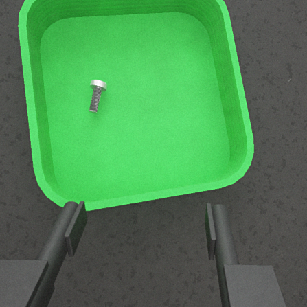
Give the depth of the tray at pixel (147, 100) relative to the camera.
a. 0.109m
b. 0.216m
b
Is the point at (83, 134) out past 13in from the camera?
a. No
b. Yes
a
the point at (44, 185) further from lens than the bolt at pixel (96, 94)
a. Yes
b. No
b
